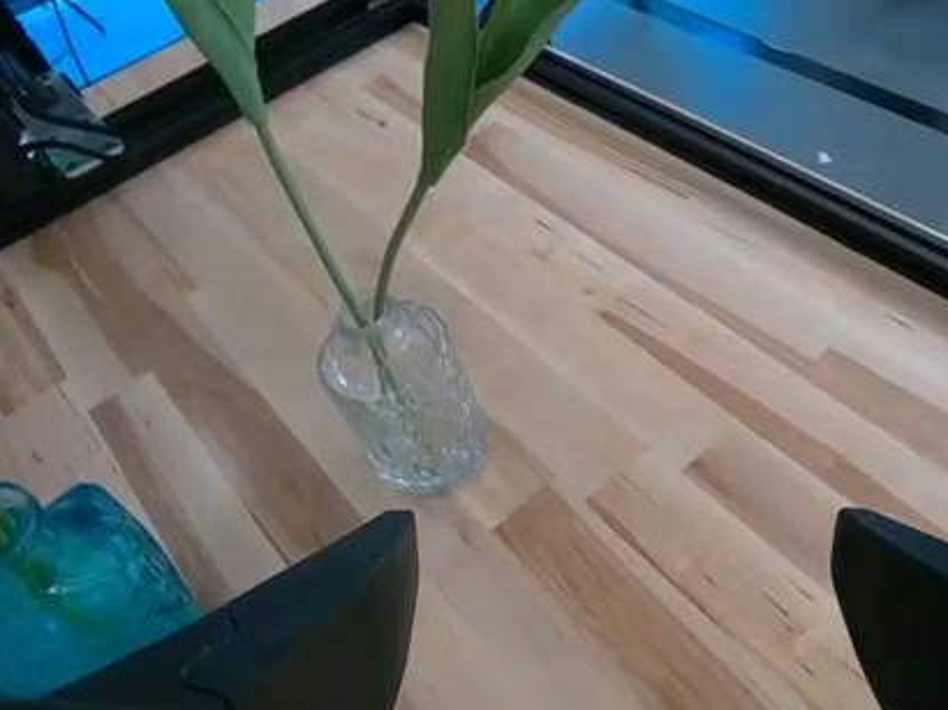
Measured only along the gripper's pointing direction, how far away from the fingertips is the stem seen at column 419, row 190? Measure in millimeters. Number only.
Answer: 186
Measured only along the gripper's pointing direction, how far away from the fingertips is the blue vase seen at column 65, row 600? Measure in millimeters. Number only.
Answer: 140
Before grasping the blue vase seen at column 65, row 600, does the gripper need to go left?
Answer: yes
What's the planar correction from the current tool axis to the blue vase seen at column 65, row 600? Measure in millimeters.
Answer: 197 left and 107 down
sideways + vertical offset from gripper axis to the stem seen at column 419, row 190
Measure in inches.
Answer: 2.5 left and 1.4 up
